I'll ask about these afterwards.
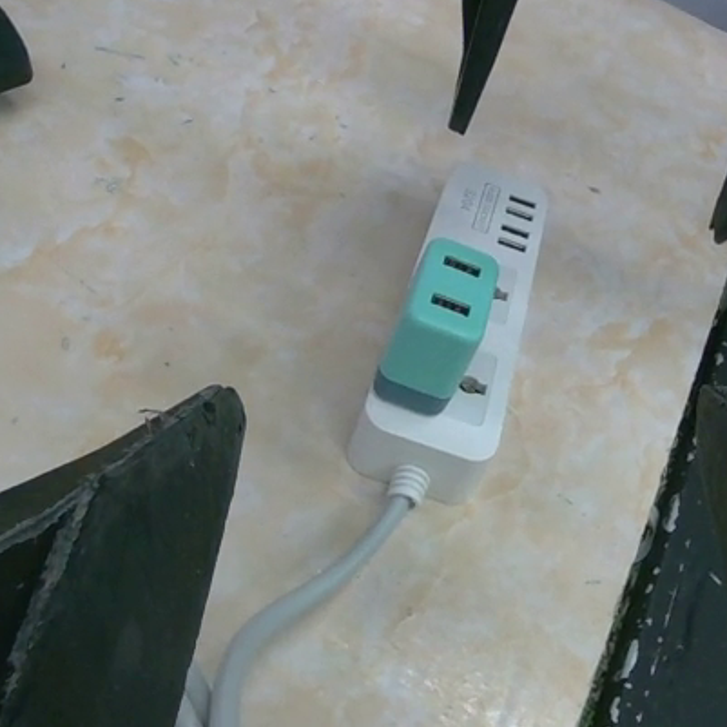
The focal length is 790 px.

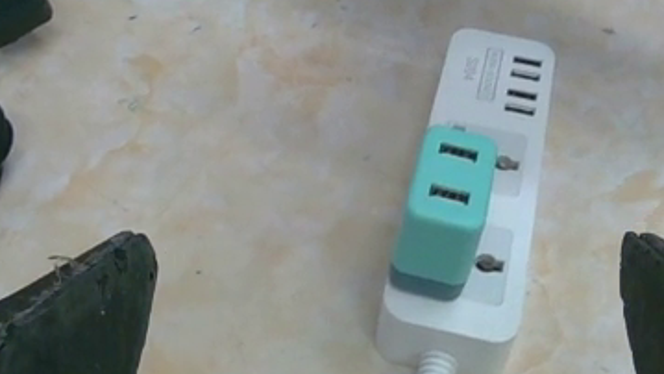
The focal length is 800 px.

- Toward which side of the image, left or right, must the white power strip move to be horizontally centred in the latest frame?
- left
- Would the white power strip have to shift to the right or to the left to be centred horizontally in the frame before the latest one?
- left
